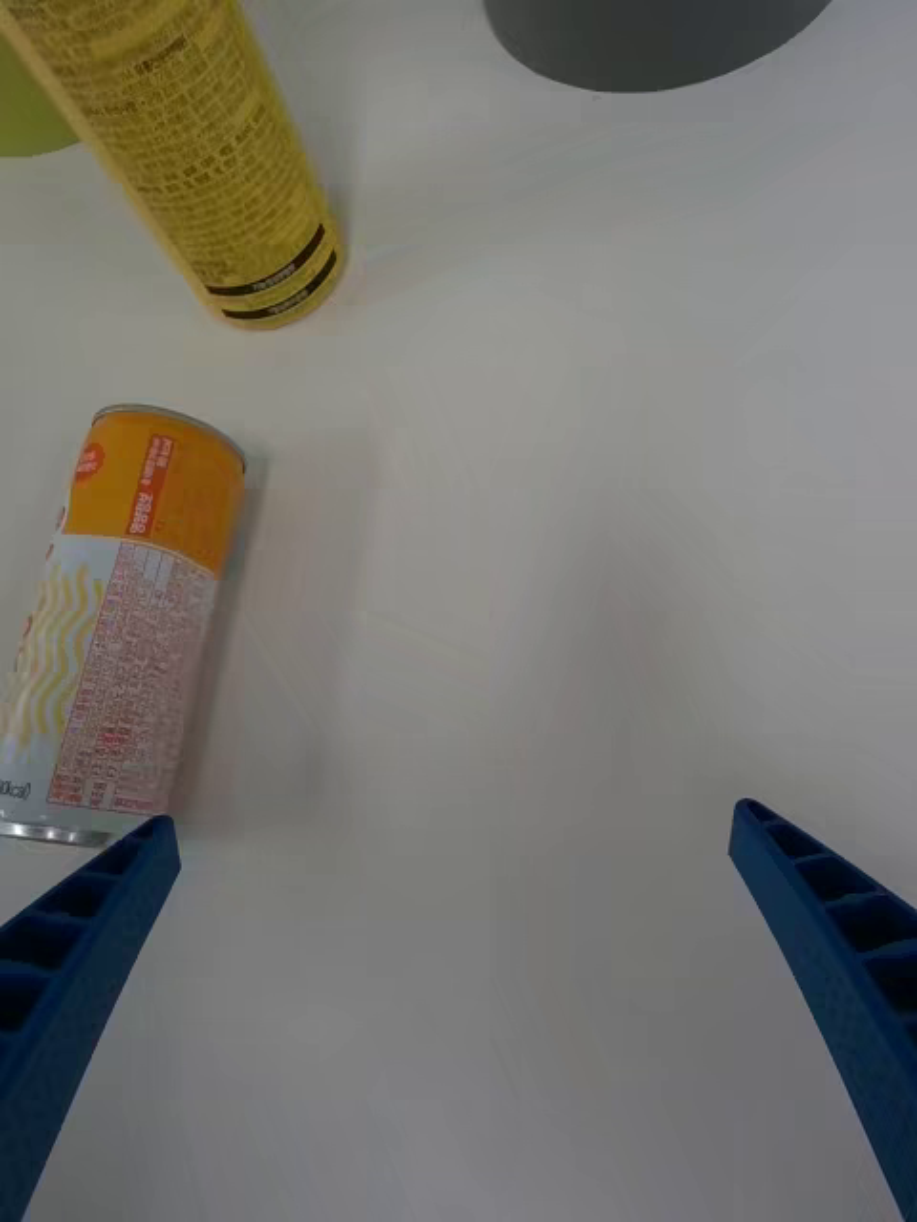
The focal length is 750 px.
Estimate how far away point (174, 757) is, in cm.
23.1
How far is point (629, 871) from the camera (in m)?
0.21
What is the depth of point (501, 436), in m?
0.27
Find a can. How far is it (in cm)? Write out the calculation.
Location: (100, 694)
Edge pixels: (63, 840), (167, 412)
Size in pixels = √((167 − 63)² + (840 − 412)²) = 440 px
Real size ≈ 13.1 cm
Distance from the camera = focal length × real size / size in pixels = 750 × 13.1 / 440 = 22.3 cm
